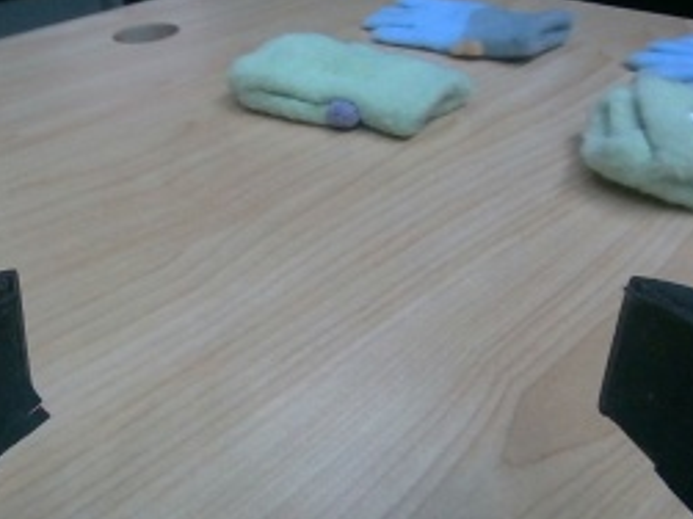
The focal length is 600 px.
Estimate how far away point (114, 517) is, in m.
0.14
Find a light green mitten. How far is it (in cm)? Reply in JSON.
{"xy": [313, 78], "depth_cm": 30.0}
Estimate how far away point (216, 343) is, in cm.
18.4
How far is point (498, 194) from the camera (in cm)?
23.9
